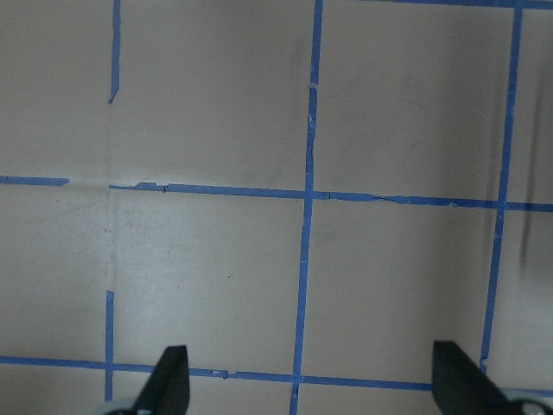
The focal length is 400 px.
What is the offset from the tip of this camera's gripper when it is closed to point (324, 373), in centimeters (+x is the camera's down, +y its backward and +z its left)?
(15.8, -36.0, -4.8)

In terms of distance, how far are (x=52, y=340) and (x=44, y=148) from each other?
9.82 inches

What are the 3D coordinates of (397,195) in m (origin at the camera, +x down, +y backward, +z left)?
(-0.014, -0.497, -0.148)

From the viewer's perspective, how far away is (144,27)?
485 millimetres

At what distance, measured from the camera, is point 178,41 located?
19.12 inches

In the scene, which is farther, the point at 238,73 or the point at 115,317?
the point at 115,317

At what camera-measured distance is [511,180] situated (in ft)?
1.612

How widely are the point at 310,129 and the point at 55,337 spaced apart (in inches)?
16.77

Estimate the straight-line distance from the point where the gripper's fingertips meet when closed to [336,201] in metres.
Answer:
0.350

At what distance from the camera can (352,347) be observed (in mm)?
516

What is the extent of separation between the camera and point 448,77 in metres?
0.482

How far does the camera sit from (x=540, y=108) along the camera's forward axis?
483mm

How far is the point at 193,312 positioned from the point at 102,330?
122mm

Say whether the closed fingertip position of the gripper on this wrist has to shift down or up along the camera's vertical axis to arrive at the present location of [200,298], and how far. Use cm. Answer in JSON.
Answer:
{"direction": "down", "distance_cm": 5.9}

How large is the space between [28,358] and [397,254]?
1.645 ft

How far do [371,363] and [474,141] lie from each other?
30.7cm

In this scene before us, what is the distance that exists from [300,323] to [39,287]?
0.341 m

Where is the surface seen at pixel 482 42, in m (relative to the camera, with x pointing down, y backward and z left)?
(-0.196, -0.477, -0.243)

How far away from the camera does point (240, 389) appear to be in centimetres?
52.5

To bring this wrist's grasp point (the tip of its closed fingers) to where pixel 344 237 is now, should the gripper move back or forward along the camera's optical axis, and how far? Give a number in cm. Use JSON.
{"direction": "forward", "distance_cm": 34.3}

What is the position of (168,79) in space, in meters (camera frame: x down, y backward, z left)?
(-0.156, -0.490, 0.133)

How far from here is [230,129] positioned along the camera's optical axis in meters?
0.494

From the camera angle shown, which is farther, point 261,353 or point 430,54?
point 261,353

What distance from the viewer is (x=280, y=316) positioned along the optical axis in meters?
0.515

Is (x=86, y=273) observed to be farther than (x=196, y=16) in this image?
Yes
